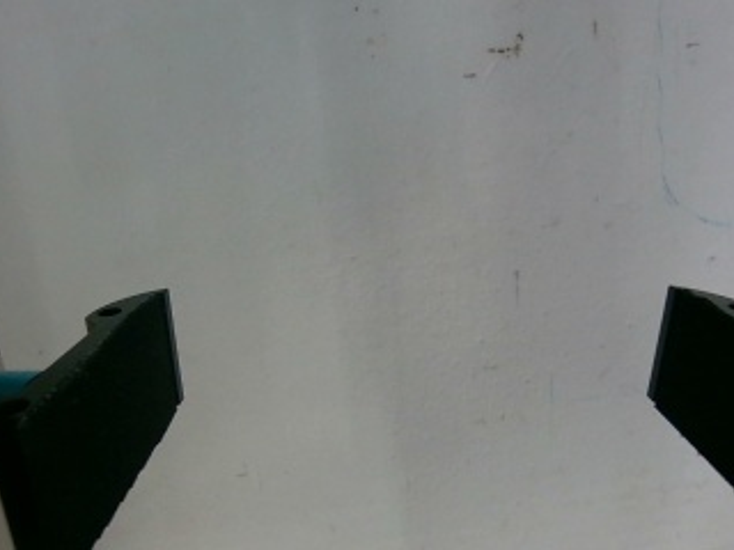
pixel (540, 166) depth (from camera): 207 millimeters.
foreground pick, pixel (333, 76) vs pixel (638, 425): Pixel (333, 76).
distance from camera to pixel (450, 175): 208 millimeters.
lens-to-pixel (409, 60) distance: 198 millimeters.
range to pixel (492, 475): 240 millimeters.
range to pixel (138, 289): 218 millimeters.
